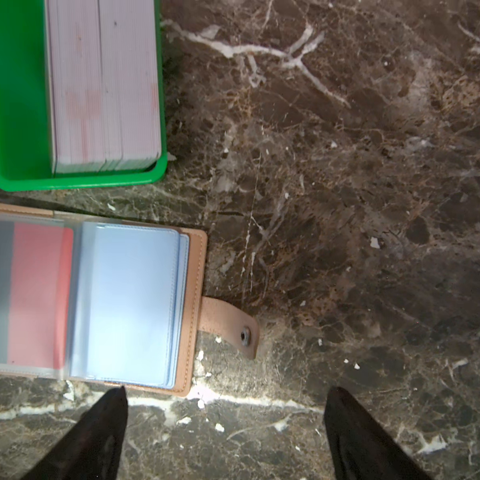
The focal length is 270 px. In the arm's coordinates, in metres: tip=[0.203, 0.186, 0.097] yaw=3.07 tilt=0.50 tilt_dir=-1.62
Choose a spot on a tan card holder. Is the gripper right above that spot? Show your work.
Tan card holder: at (209, 315)
Spot straight below the gripper: (227, 334)
Error right in the picture ≈ -0.012 m
Error up in the picture ≈ 0.010 m
Picture right, in the arm's axes = (cos(yaw), sin(yaw)) = (cos(3.07), sin(3.07)) = (-0.997, 0.072)
Picture up, in the arm's axes = (-sin(yaw), cos(yaw)) = (-0.072, -0.997)
Move = error right · picture right + error up · picture up = -0.012 · (-0.997, 0.072) + 0.010 · (-0.072, -0.997) = (0.011, -0.011) m
New position = tip + move = (0.203, 0.186) + (0.011, -0.011) = (0.214, 0.175) m
Distance to move = √(0.011² + (-0.011)²) = 0.016 m
Lined up (within 0.02 m)? 0.016 < 0.02, so yes
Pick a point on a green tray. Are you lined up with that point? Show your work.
Green tray: at (12, 19)
Spot straight below the gripper: (227, 334)
Error right in the picture ≈ -0.122 m
Error up in the picture ≈ 0.172 m
Picture right, in the arm's axes = (cos(yaw), sin(yaw)) = (cos(3.07), sin(3.07)) = (-0.997, 0.072)
Picture up, in the arm's axes = (-sin(yaw), cos(yaw)) = (-0.072, -0.997)
Move = error right · picture right + error up · picture up = -0.122 · (-0.997, 0.072) + 0.172 · (-0.072, -0.997) = (0.109, -0.180) m
New position = tip + move = (0.203, 0.186) + (0.109, -0.180) = (0.312, 0.006) m
Distance to move = √(0.109² + (-0.180)²) = 0.210 m
Lined up (within 0.02 m)? 0.210 ≥ 0.02, so no
